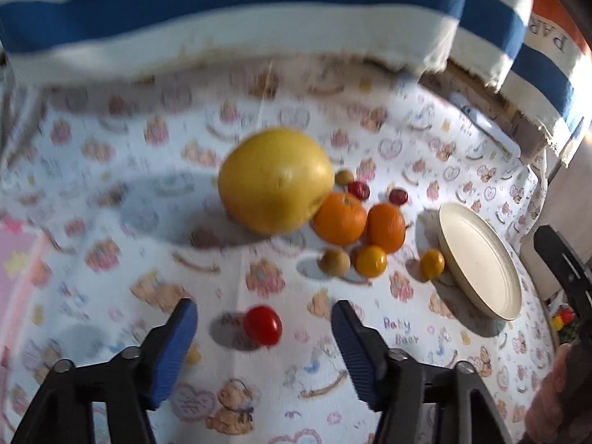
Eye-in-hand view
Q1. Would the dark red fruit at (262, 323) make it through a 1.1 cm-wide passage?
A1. No

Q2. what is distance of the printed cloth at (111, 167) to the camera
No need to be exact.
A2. Looks like 25 cm.

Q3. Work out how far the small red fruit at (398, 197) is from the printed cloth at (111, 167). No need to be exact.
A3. Roughly 35 cm.

